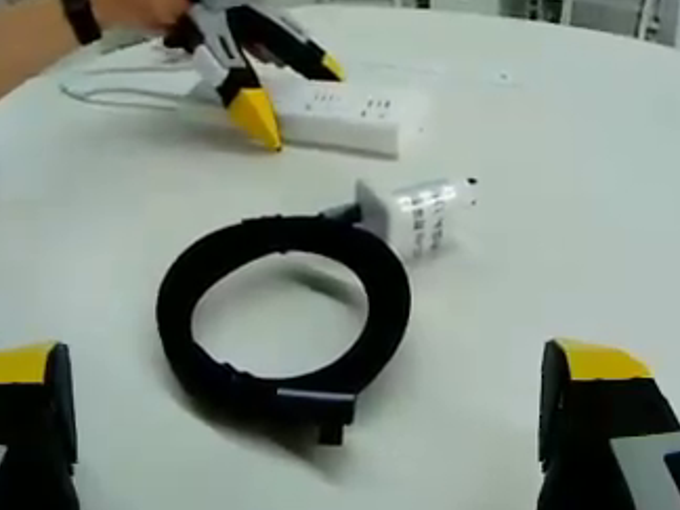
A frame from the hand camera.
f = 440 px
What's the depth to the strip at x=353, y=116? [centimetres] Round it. 31
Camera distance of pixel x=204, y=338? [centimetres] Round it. 18
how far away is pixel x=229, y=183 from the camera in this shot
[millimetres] 290
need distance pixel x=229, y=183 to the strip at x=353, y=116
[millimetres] 103
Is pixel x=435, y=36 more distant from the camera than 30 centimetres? yes
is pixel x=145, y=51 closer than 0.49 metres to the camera no
